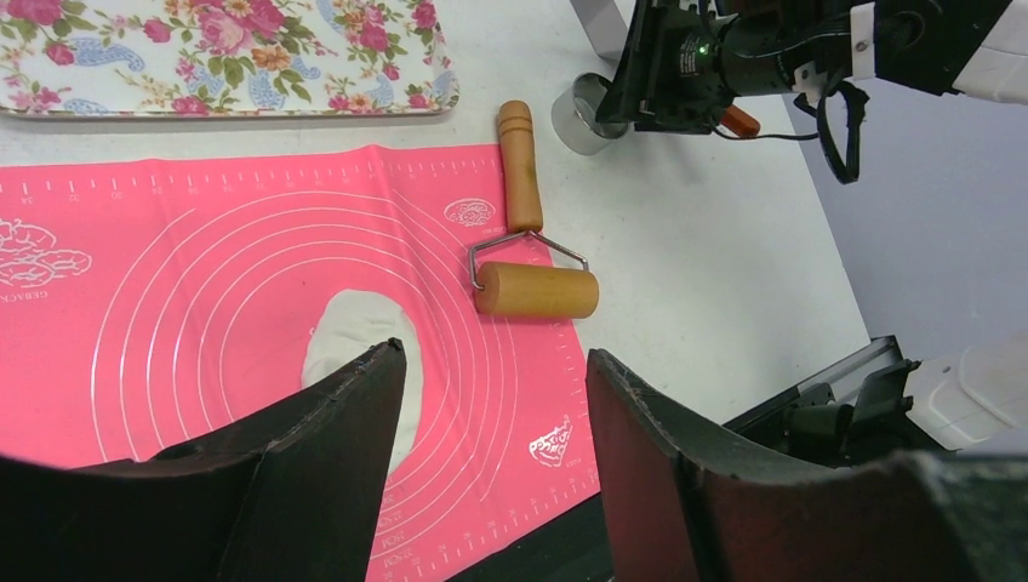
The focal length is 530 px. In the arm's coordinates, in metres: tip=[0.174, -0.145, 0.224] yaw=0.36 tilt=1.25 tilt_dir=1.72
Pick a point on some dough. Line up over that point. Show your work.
Dough: pixel (365, 318)
Spot straight below the gripper: (318, 411)
Offset right in the image ≈ 0.024 m
Offset up in the image ≈ 0.063 m
Image right, in the arm's axes = (cos(yaw), sin(yaw)) = (cos(0.36), sin(0.36)) = (0.936, 0.352)
Image up, in the arm's axes = (-sin(yaw), cos(yaw)) = (-0.352, 0.936)
Move = offset right * image right + offset up * image up = 0.024 * (0.936, 0.352) + 0.063 * (-0.352, 0.936) = (0.000, 0.067) m
Target = tip + move = (0.174, -0.145) + (0.000, 0.067) = (0.174, -0.078) m
Distance to move = sqrt(0.000^2 + 0.067^2) = 0.067 m
Already lined up (within 0.02 m)? 0.067 >= 0.02, so no
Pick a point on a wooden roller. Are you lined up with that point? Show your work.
Wooden roller: pixel (523, 290)
Spot straight below the gripper: (318, 411)
Offset right in the image ≈ 0.126 m
Offset up in the image ≈ 0.090 m
Image right, in the arm's axes = (cos(yaw), sin(yaw)) = (cos(0.36), sin(0.36)) = (0.936, 0.352)
Image up, in the arm's axes = (-sin(yaw), cos(yaw)) = (-0.352, 0.936)
Move = offset right * image right + offset up * image up = 0.126 * (0.936, 0.352) + 0.090 * (-0.352, 0.936) = (0.086, 0.129) m
Target = tip + move = (0.174, -0.145) + (0.086, 0.129) = (0.260, -0.016) m
Distance to move = sqrt(0.086^2 + 0.129^2) = 0.155 m
Lined up (within 0.02 m)? 0.155 >= 0.02, so no
